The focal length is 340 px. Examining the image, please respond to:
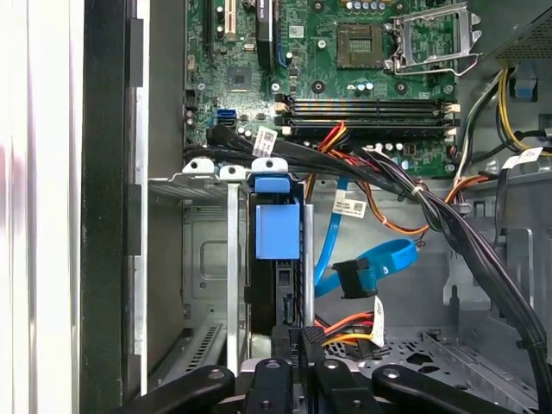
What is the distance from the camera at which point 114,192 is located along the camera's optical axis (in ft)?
0.484

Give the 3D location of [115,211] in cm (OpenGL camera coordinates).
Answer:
(-6.9, 0.0, -14.7)

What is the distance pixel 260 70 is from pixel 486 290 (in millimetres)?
246

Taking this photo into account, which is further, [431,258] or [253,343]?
[431,258]

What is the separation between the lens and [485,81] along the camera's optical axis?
317mm

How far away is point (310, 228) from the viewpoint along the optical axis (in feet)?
0.573

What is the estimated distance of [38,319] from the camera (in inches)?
12.62

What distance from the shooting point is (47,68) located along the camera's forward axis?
0.325 metres

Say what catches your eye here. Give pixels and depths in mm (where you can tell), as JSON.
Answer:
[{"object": "black plug", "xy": [353, 278], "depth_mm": 199}, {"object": "blue flat wire", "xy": [379, 260]}, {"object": "disk", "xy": [278, 294], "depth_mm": 169}]

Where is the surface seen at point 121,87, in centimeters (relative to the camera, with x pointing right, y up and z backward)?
(-6.7, 5.4, -14.9)

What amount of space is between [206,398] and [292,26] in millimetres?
310

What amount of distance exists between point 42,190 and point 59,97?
9.1 cm

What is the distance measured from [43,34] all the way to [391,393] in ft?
1.336

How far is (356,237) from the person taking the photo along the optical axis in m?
0.321

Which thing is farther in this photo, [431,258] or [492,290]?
[431,258]

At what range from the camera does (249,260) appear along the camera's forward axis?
169 mm

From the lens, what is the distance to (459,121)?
29.1 centimetres

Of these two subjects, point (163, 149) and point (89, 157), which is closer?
point (89, 157)
